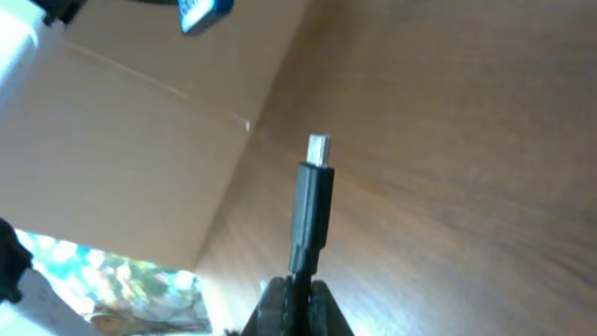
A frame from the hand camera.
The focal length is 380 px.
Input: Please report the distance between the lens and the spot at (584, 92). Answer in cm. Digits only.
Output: 28.7
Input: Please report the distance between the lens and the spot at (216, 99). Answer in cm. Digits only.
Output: 88.3
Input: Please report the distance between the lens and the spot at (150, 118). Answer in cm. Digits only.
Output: 83.3
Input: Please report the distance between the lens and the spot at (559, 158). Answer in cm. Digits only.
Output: 28.7
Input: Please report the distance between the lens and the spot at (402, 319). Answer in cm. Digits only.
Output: 36.1
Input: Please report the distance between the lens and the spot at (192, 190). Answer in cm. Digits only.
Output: 90.8
